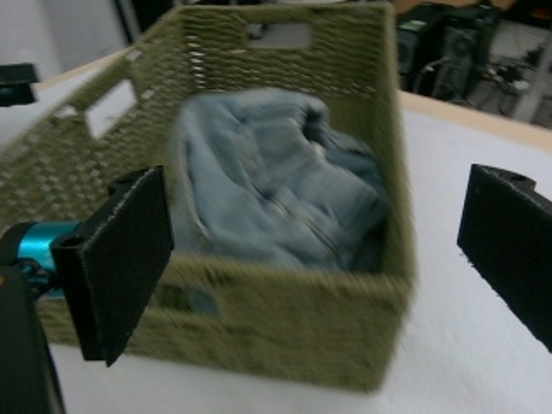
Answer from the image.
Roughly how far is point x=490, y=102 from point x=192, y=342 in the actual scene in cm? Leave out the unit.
186.1

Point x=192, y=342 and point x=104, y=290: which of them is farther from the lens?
point x=192, y=342

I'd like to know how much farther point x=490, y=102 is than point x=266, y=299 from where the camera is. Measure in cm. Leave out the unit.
149.7

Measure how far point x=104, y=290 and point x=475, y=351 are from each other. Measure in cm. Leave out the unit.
25.2

